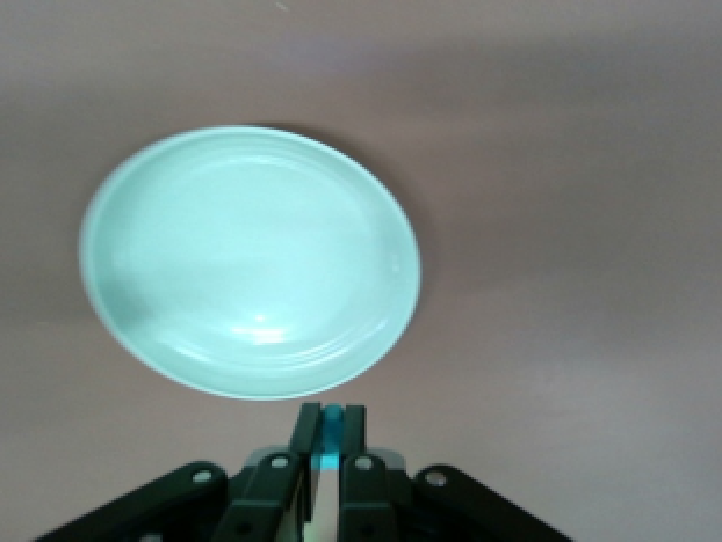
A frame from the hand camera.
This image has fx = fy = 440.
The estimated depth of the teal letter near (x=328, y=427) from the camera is 15.0 centimeters.
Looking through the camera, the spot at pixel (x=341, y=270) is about 29.2 centimeters away.
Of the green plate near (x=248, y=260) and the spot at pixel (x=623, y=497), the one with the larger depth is the spot at pixel (x=623, y=497).
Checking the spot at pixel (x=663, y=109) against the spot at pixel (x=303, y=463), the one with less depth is the spot at pixel (x=303, y=463).
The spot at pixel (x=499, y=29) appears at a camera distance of 22.1 centimeters.
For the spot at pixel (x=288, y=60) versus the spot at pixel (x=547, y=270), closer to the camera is the spot at pixel (x=288, y=60).
